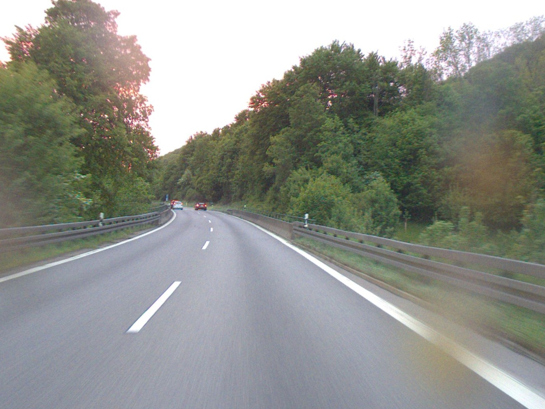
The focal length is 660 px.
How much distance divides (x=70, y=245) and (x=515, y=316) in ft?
63.2

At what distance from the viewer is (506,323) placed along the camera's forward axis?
8.61 m

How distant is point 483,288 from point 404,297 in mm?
2898

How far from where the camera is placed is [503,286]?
30.3ft

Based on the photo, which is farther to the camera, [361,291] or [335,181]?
[335,181]

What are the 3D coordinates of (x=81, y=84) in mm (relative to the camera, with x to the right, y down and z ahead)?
(-16333, -9759, 56797)

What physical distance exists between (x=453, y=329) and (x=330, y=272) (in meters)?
8.50

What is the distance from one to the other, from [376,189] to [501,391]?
67.7 meters

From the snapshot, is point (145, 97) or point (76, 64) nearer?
point (76, 64)

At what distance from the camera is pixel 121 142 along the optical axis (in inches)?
2006

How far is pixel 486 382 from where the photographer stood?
6178 millimetres

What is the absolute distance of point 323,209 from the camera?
219 feet

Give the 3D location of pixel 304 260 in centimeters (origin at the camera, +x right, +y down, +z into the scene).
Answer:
(106, 172, 2157)

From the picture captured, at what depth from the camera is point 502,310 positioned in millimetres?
8801

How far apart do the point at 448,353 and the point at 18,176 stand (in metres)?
21.7

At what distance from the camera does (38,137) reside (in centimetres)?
2642

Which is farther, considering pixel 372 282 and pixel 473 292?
pixel 372 282

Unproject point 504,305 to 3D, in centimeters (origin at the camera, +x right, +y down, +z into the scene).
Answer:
(318, 131, 912)

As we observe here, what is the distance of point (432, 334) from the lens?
8620 mm

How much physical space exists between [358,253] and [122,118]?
4036 cm

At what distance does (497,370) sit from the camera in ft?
21.8

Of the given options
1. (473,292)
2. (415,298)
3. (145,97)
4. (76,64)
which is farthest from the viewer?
(145,97)

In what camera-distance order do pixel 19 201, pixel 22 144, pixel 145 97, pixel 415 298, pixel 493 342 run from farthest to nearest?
pixel 145 97 > pixel 19 201 > pixel 22 144 > pixel 415 298 > pixel 493 342
